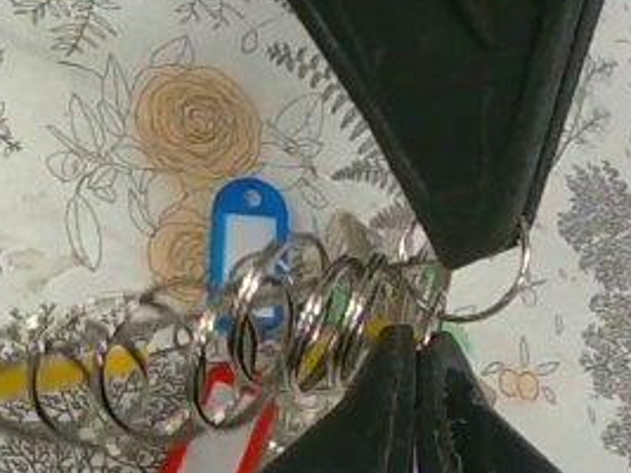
farther from camera (the point at 277,17 vs the red tag at pixel 211,459)	The point at 277,17.
the point at 511,351/the point at 367,370 closer to camera	The point at 367,370.
the blue tag at pixel 242,240 depth	26.8 centimetres.
